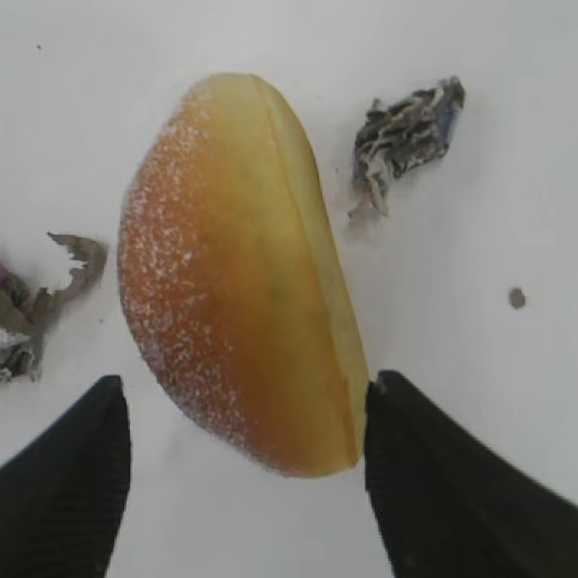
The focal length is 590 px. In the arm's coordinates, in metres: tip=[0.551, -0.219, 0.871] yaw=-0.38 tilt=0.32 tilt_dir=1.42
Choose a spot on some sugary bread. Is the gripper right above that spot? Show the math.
Sugary bread: pixel (236, 266)
Spot straight below the gripper: (250, 357)
Gap right in the picture ≈ -0.004 m
Gap up in the picture ≈ 0.022 m
Picture right, in the arm's axes = (cos(yaw), sin(yaw)) = (cos(-0.38), sin(-0.38)) = (0.929, -0.371)
Picture up, in the arm's axes = (-sin(yaw), cos(yaw)) = (0.371, 0.929)
Move = gap right × picture right + gap up × picture up = -0.004 × (0.929, -0.371) + 0.022 × (0.371, 0.929) = (0.004, 0.022) m
Goal = tip + move = (0.551, -0.219) + (0.004, 0.022) = (0.555, -0.197) m
Distance to move = √(0.004² + 0.022²) = 0.022 m
Lined up (within 0.02 m)? 0.022 ≥ 0.02, so no
